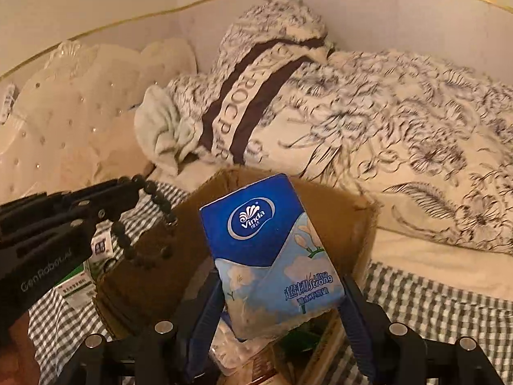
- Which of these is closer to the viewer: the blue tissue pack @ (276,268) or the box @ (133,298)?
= blue tissue pack
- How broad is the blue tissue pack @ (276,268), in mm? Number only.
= 48
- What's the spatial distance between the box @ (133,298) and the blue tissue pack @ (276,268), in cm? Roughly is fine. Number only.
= 24
